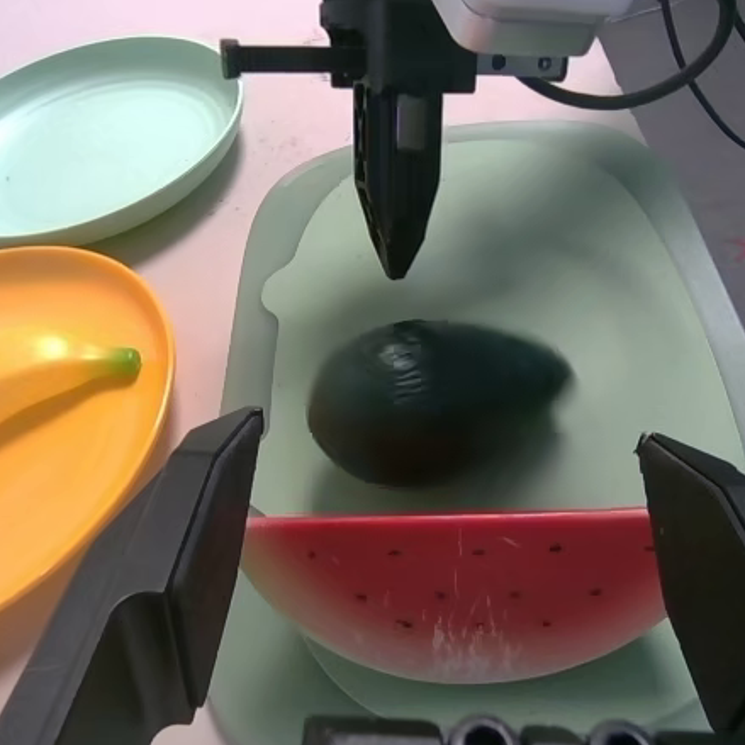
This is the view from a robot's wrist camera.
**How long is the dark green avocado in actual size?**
Roughly 90 millimetres

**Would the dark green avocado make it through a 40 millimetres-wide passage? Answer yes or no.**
No

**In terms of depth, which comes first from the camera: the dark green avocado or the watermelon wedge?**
The watermelon wedge

